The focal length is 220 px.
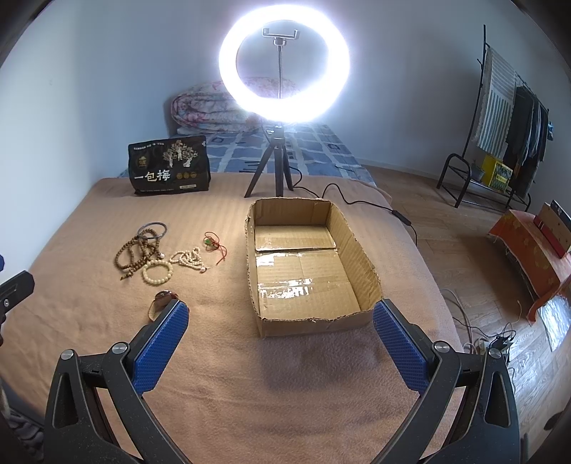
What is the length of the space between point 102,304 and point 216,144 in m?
0.845

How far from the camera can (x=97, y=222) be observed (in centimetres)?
43.3

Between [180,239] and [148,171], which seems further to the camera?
[148,171]

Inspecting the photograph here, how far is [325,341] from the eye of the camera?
0.916 feet

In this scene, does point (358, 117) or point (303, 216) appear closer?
point (303, 216)

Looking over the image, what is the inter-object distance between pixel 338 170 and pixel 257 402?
759 millimetres

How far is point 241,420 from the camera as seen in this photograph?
0.188m

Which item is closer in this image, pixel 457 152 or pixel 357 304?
pixel 357 304

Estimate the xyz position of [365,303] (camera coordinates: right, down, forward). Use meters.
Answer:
(0.128, 0.100, 0.305)

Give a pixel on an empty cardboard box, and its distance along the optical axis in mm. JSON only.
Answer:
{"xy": [303, 271], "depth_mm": 369}

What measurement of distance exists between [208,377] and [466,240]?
152.0cm

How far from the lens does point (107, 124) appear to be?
559mm

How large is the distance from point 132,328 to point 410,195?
1706mm

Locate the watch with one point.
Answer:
(162, 300)

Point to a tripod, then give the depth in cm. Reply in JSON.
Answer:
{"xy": [279, 160], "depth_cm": 47.0}

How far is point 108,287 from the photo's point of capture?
303mm

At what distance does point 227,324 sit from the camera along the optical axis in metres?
0.289

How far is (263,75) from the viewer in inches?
48.42

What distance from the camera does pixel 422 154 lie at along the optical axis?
5.316 ft

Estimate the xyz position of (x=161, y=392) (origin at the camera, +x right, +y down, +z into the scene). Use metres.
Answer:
(-0.153, 0.199, 0.197)
